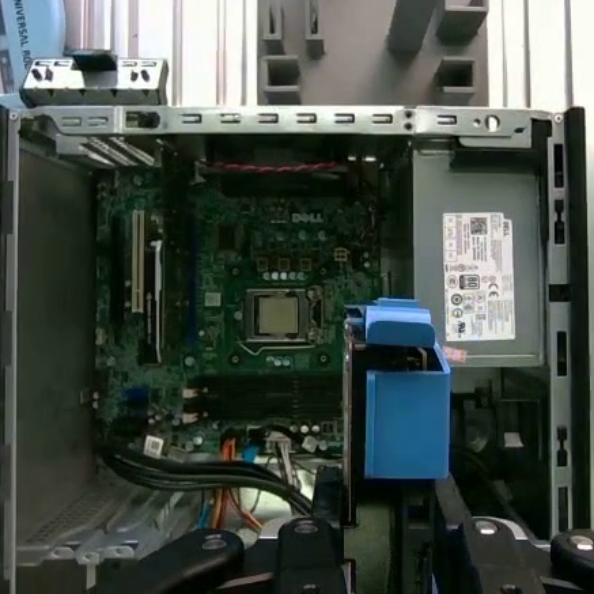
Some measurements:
<question>How should the white label @ (x=477, y=239) be displaced, using the camera's left/right, up/down and forward/back directions, so that it sits where the green motherboard @ (x=229, y=280) is?</question>
<answer>18cm to the left / 3cm down / 13cm forward</answer>
<question>Is the white label thinner than 10cm across? True or false?</question>
<answer>true</answer>
